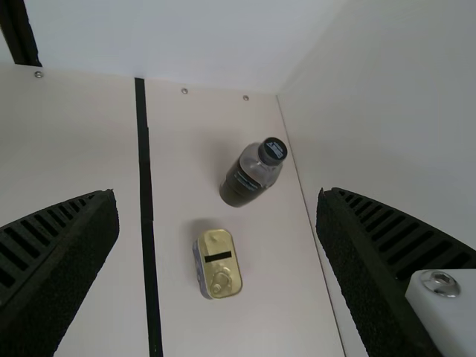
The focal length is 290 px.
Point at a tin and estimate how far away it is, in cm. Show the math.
Pixel: (219, 264)
Edges: (208, 230), (224, 297)
Size in the image = sqrt((224 - 208)**2 + (297 - 230)**2) = 69 px
Physical size ~ 10.0 cm
Depth = focal length * physical size / size in the image = 290 * 10.0 / 69 = 42.0 cm
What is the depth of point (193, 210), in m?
0.51
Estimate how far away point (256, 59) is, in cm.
59.3
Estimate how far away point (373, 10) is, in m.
0.45
